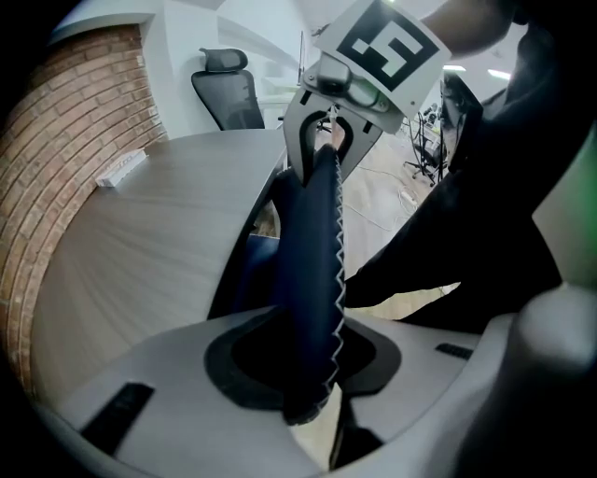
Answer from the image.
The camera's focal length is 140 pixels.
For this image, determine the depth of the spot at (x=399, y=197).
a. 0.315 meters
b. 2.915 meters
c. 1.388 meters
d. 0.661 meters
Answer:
c
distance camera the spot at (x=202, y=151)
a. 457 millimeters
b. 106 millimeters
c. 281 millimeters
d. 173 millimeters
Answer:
c
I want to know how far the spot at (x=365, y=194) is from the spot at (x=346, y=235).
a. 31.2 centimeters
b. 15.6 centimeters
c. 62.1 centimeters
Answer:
c
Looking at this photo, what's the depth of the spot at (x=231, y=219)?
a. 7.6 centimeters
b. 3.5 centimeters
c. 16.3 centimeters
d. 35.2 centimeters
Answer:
c
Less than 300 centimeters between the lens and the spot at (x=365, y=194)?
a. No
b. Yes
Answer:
b
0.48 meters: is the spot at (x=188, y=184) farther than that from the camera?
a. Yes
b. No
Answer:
b
